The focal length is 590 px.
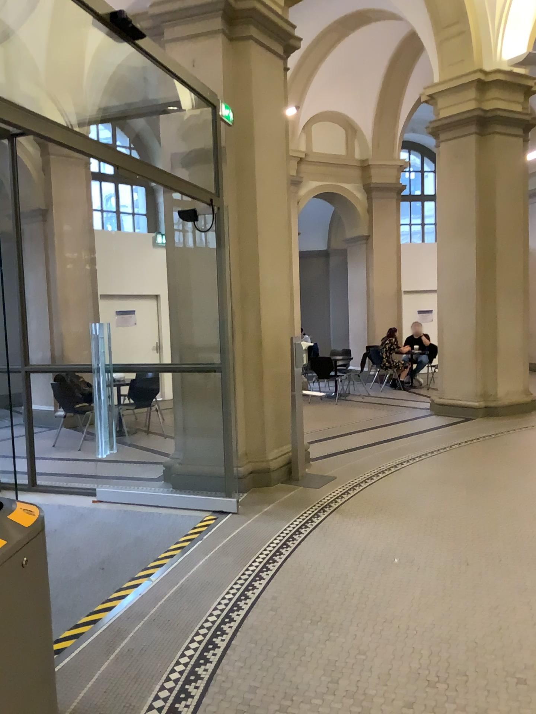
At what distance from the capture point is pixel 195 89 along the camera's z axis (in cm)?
447

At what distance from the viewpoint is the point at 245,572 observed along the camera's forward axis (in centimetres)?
356

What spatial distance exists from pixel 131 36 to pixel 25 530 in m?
2.99

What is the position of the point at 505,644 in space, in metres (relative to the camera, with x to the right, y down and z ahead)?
(1.08, 1.33, 2.72)

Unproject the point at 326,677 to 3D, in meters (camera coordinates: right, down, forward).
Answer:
(0.25, 1.38, 2.54)

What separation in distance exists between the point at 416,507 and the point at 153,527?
6.54 ft

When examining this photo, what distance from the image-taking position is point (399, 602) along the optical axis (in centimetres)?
313

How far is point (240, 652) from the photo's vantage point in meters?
2.73

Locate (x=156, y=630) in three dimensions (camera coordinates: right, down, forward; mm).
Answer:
(-559, 1367, 2943)

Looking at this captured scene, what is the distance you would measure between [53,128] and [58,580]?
2525 millimetres

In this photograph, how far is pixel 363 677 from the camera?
2523 millimetres

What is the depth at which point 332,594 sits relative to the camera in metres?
3.25

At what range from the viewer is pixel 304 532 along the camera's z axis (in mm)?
4164

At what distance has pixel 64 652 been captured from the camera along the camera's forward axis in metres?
2.76

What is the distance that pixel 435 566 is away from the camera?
140 inches

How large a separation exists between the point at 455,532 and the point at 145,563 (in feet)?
6.81
